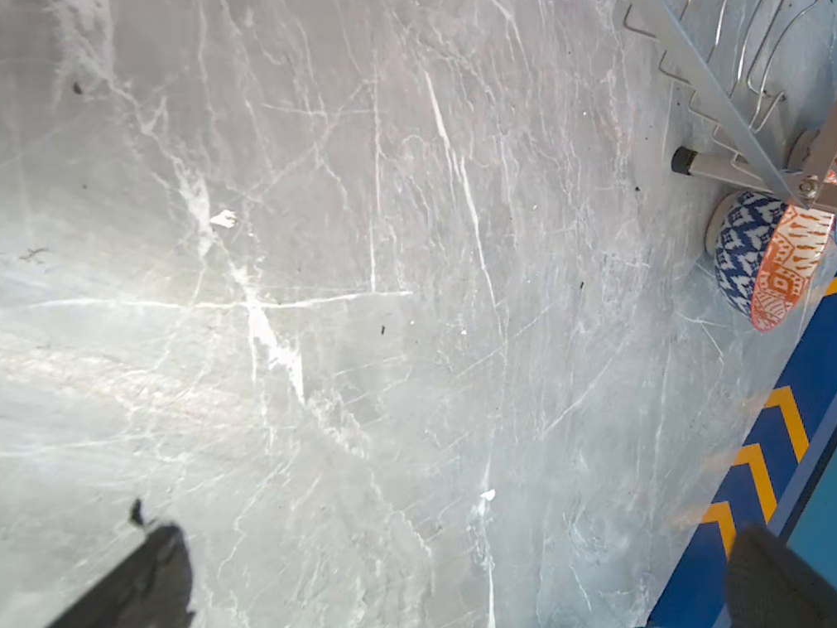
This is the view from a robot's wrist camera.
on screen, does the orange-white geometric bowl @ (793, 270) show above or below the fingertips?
above
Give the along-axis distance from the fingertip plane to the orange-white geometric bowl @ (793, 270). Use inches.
12.7 inches
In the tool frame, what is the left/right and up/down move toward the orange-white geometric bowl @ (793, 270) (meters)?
0.269 meters to the right / 0.131 meters down
